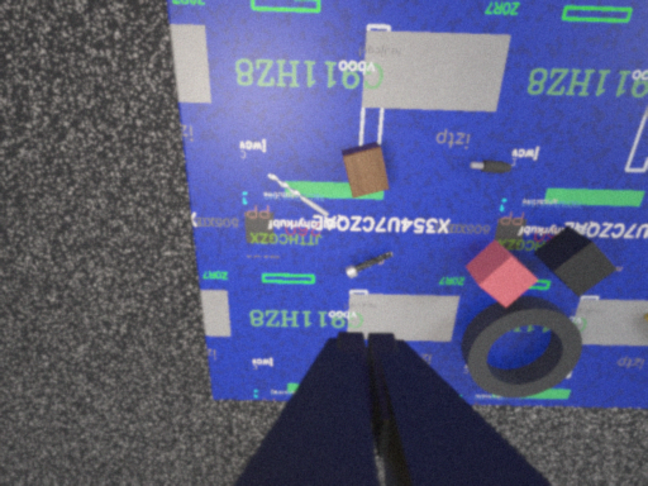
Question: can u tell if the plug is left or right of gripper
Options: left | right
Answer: right

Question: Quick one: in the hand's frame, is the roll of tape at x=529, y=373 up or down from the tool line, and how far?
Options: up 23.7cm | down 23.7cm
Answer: down 23.7cm

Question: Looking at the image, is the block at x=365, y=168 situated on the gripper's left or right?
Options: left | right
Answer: right

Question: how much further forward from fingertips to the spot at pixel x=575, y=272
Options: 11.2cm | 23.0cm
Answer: 23.0cm

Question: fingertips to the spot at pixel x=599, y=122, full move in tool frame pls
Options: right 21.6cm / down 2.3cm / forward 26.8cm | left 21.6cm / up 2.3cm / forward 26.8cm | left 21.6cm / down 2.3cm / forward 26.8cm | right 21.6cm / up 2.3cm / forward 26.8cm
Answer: right 21.6cm / up 2.3cm / forward 26.8cm

